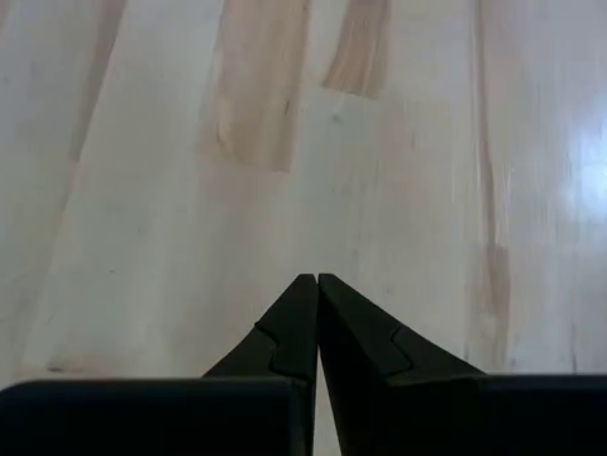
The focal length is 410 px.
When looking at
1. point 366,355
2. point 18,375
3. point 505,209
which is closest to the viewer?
point 366,355

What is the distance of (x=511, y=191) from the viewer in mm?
212

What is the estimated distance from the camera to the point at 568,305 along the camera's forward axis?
0.20m

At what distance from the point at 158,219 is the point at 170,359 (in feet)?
0.18

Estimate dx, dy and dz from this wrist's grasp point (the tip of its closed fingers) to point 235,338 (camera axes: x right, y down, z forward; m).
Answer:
(-0.032, 0.025, 0.050)

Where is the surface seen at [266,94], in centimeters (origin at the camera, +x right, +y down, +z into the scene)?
(-1.8, -6.3, 19.2)

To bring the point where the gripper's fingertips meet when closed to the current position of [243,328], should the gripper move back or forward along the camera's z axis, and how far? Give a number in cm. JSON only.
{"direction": "forward", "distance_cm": 5.2}

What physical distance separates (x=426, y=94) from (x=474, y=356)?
130 mm

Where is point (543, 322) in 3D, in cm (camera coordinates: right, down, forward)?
(11.2, 4.4, 19.6)

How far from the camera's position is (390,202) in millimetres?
193

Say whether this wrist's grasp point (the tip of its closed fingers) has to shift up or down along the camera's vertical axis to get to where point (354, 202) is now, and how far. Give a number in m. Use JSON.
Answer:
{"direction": "up", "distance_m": 0.030}

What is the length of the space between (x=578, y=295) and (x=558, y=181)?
0.06 meters

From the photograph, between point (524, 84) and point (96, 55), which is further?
point (524, 84)

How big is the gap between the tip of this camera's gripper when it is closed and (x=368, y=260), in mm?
77

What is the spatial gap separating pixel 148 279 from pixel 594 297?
210 millimetres

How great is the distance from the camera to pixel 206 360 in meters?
0.15

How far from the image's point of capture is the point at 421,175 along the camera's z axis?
20.1 centimetres

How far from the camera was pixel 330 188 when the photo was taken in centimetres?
18.7

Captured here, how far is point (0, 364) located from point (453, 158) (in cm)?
21.1

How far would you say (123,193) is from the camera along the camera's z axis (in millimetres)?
164

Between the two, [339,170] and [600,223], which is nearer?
[339,170]

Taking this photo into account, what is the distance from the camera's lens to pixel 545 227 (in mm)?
211

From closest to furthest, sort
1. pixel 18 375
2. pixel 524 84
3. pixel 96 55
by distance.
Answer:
pixel 18 375 < pixel 96 55 < pixel 524 84

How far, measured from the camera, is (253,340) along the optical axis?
69 mm

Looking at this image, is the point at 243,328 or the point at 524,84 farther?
the point at 524,84

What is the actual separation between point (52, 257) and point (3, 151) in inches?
1.90

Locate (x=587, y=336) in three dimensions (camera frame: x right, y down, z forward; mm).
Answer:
(134, 51, 199)
